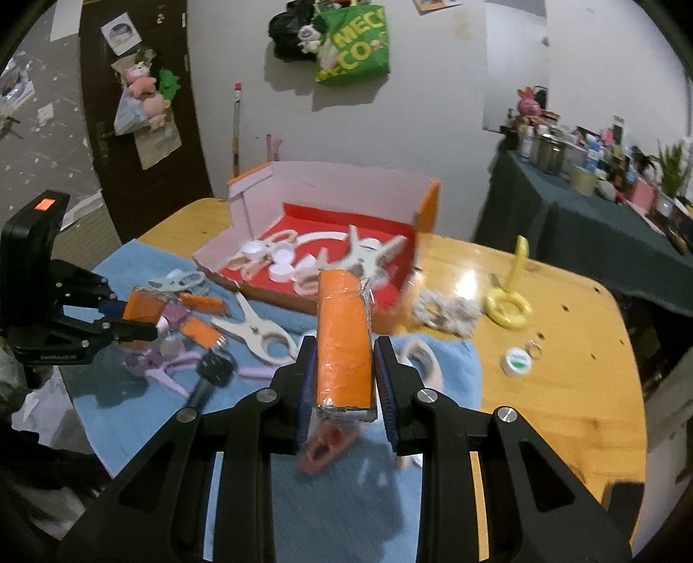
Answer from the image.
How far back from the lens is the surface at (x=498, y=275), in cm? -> It's roughly 34.6 centimeters from the lens.
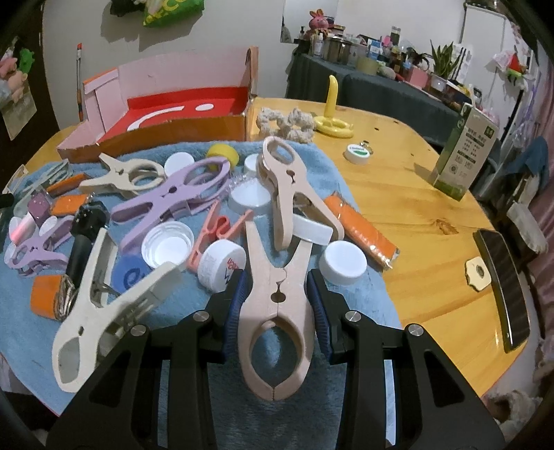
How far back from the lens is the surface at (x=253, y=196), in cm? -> It's roughly 16.8 centimeters from the lens.
